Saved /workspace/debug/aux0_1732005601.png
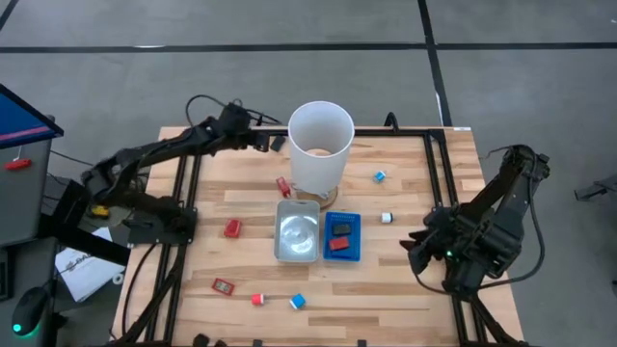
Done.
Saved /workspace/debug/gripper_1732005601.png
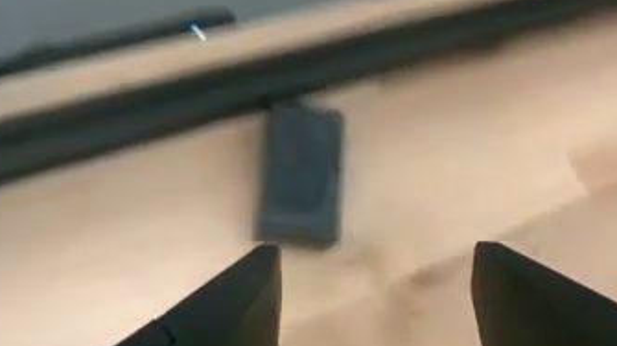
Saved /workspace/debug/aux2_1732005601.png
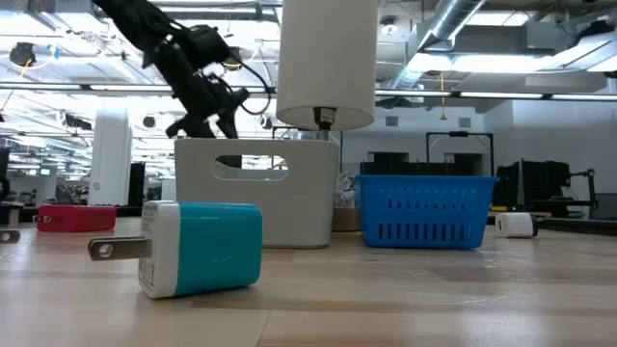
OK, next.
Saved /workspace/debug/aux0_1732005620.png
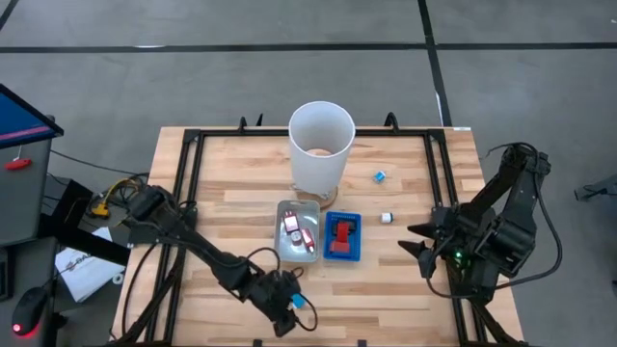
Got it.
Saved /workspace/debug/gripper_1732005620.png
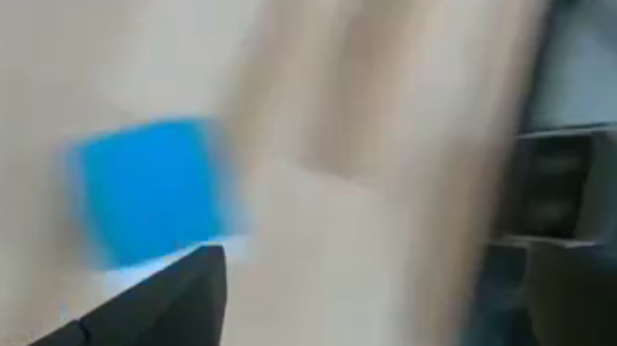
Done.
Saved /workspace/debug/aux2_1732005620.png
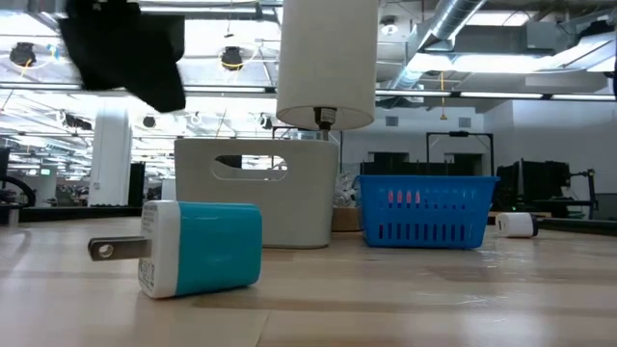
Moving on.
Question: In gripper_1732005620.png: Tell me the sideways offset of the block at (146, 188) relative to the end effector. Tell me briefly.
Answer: 55 millimeters to the left, more or less.

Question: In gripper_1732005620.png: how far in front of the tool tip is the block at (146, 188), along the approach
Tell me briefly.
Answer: Looks like 38 millimeters.

